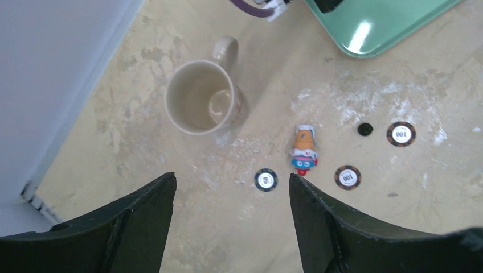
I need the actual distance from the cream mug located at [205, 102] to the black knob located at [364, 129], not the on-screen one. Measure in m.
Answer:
0.260 meters
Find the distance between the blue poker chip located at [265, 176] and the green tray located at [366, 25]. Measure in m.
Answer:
0.291 meters
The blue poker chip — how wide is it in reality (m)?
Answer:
0.040 meters
